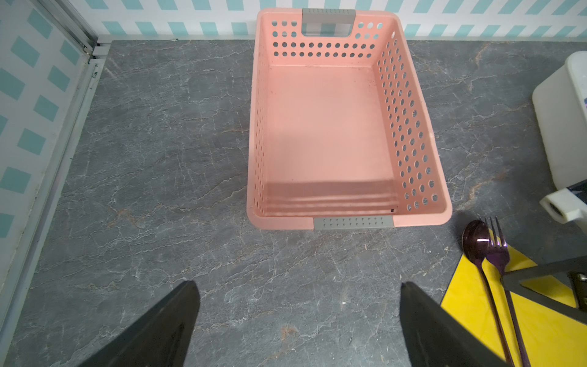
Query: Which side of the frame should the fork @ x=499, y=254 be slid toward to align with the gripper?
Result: Left
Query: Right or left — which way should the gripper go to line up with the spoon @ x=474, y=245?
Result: Right
